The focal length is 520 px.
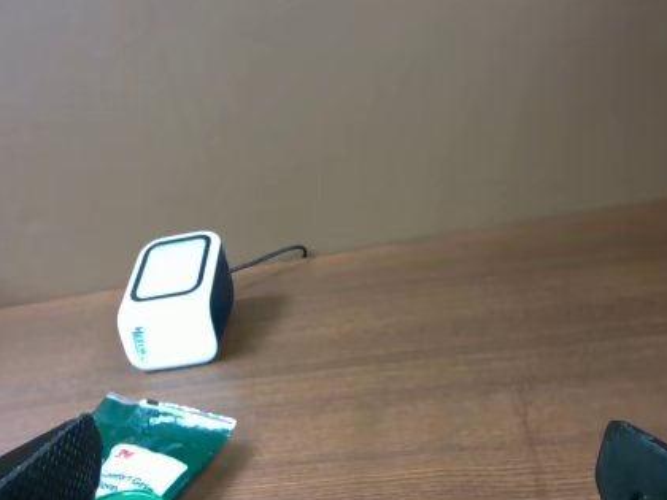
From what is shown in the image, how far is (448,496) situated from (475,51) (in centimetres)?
43.1

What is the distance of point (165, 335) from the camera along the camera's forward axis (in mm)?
470

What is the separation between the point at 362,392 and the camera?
39.6 centimetres

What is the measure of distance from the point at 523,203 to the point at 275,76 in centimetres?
32.0

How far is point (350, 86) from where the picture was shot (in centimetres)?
55.9

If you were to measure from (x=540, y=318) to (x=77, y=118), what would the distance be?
1.766 feet

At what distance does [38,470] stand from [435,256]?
525 mm

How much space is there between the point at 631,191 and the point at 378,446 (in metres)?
0.448

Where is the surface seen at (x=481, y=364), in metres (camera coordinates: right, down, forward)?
(0.116, 0.089, 0.397)

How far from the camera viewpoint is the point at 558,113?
556 mm

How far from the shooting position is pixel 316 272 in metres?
0.607

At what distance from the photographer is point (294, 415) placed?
390mm

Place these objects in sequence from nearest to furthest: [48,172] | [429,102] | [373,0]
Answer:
1. [373,0]
2. [429,102]
3. [48,172]

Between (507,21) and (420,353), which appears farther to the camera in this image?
(507,21)

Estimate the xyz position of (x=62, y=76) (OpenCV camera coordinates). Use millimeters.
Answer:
(-298, -190, 574)

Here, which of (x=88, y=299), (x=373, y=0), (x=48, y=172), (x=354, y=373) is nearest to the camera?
(x=354, y=373)

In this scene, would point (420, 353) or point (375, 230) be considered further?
point (375, 230)

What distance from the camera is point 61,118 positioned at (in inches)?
23.46

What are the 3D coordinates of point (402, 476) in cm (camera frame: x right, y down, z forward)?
(4.3, 14.1, 31.7)

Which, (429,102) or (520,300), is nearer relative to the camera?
(520,300)

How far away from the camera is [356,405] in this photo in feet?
1.261

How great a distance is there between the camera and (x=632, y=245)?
20.04 inches

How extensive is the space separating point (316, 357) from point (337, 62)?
1.017ft
